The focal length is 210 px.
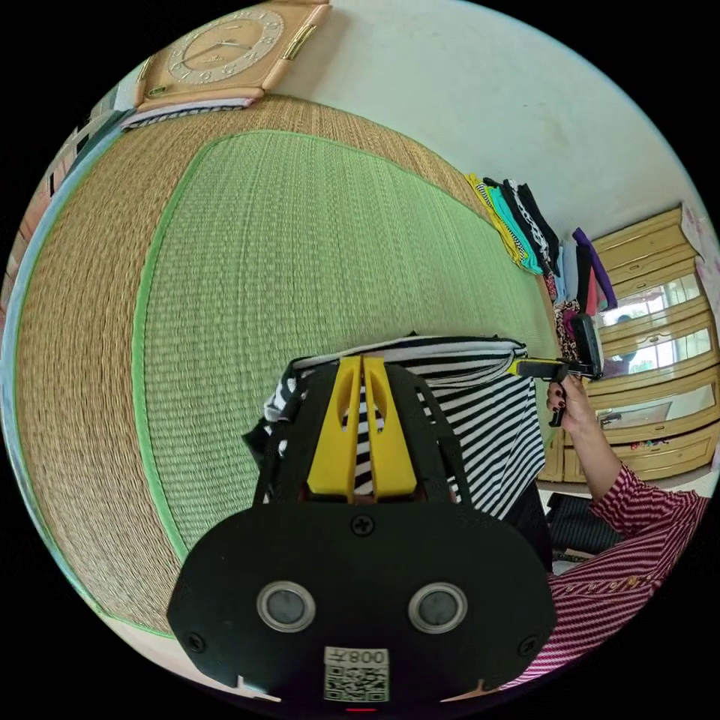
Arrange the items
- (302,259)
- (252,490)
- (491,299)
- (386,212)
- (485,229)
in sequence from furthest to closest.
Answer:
(485,229) > (491,299) > (386,212) > (302,259) > (252,490)

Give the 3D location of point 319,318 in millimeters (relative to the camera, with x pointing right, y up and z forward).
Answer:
(-50, 55, 234)

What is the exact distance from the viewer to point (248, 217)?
0.664 ft

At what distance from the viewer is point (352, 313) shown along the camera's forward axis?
257 millimetres

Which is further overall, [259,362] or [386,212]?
[386,212]

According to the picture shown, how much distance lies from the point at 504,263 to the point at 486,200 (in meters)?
0.330

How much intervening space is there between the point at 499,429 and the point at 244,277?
0.495 metres

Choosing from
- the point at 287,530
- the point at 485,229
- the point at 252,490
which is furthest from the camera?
the point at 485,229

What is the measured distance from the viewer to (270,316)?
0.206 m

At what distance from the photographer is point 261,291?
20.4 centimetres

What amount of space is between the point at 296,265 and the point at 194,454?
23.1 cm

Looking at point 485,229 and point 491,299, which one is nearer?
point 491,299

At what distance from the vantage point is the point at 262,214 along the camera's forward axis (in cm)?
21.2

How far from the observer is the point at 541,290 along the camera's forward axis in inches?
33.80

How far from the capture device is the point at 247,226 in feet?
0.660

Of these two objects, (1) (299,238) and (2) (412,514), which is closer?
(2) (412,514)

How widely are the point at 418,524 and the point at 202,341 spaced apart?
219 mm

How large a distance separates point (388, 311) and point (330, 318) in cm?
8.8

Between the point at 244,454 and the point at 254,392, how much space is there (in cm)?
6.1

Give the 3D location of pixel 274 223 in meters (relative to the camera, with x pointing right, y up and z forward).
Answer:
(-0.114, 0.183, 0.219)

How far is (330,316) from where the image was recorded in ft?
0.790

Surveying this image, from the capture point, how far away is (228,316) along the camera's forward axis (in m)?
0.183

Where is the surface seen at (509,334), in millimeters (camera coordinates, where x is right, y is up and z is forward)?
(393, 86, 484)
